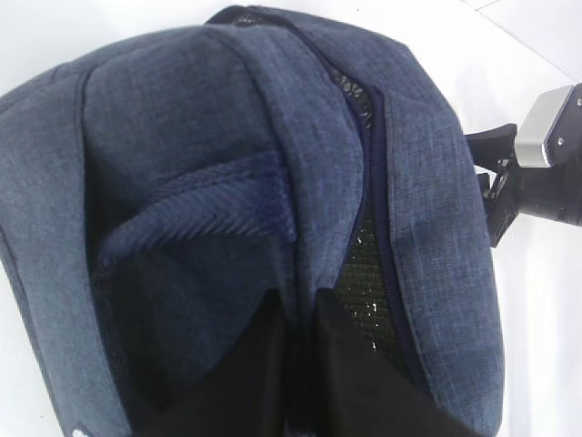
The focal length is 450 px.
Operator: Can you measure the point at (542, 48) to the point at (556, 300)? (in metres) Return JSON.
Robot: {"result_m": 0.335}
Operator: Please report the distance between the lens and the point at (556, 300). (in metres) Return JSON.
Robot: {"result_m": 0.600}
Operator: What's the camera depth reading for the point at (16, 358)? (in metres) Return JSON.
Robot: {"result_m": 0.235}
